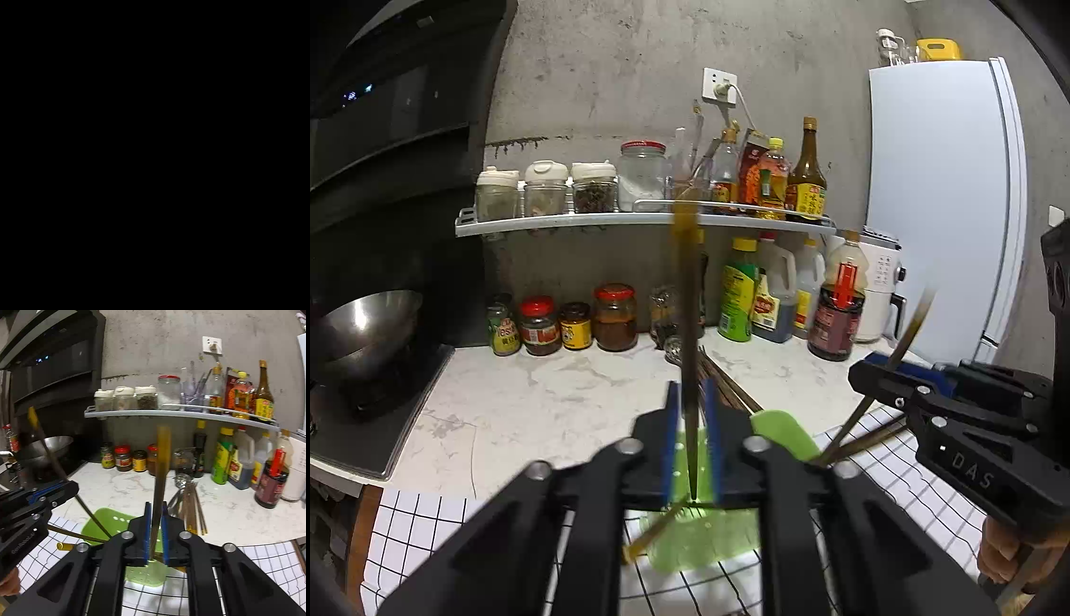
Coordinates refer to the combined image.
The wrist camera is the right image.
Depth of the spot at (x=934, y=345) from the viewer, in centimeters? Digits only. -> 61.4
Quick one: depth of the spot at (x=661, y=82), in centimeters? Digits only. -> 49.2
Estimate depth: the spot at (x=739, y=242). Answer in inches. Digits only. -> 25.0
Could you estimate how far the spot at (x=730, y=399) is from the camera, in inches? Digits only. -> 18.9
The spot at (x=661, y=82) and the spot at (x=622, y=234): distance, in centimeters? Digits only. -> 37.3
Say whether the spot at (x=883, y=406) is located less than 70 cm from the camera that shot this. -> Yes
